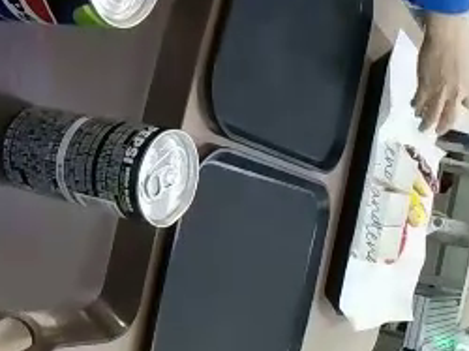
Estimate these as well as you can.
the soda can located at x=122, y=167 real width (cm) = 5
